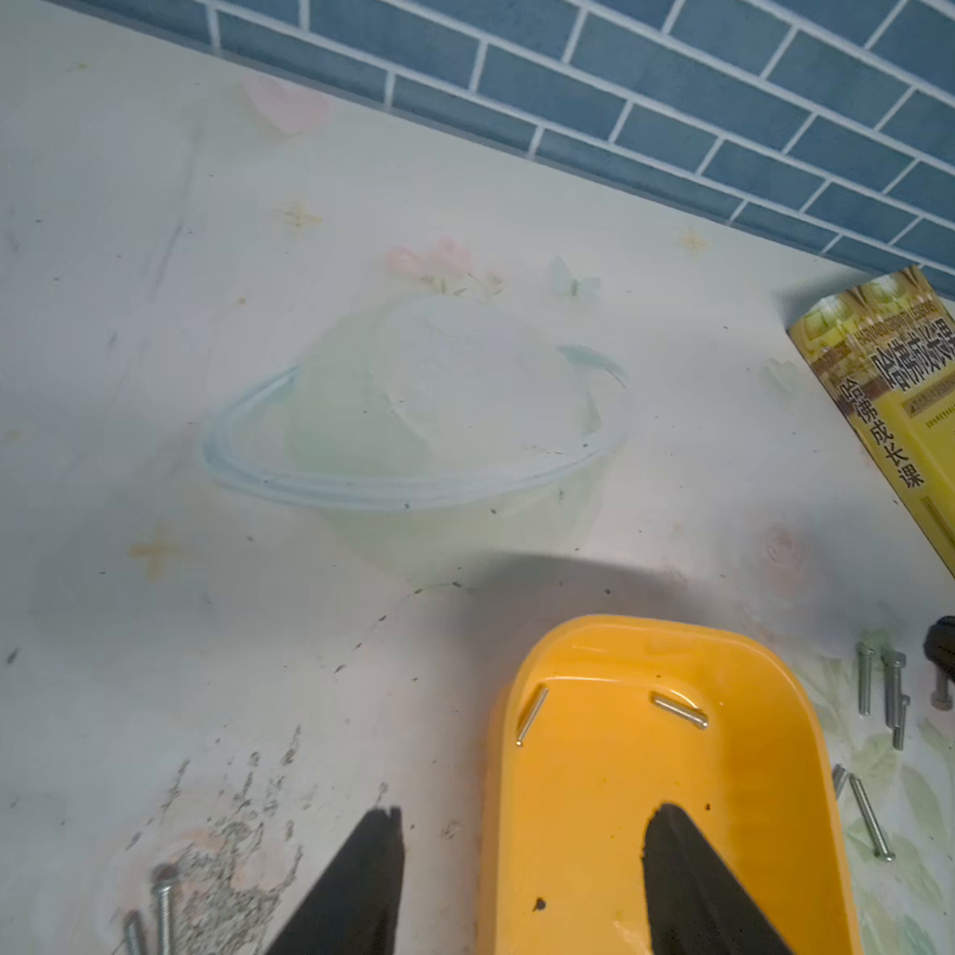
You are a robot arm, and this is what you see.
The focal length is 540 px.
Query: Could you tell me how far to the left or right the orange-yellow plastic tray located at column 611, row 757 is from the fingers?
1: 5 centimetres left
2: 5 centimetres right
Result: 2: 5 centimetres right
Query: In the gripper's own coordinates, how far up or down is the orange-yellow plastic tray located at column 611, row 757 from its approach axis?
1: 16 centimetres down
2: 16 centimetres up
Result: 1: 16 centimetres down
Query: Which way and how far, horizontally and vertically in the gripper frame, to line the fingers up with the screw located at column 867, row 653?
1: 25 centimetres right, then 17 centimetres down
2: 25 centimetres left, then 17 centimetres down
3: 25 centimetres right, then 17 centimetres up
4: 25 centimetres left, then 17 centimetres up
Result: 1: 25 centimetres right, then 17 centimetres down
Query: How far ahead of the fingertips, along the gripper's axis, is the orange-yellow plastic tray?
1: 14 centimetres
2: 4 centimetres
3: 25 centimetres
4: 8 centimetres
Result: 1: 14 centimetres
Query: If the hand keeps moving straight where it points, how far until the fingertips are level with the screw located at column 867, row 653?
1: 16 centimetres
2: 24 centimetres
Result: 2: 24 centimetres
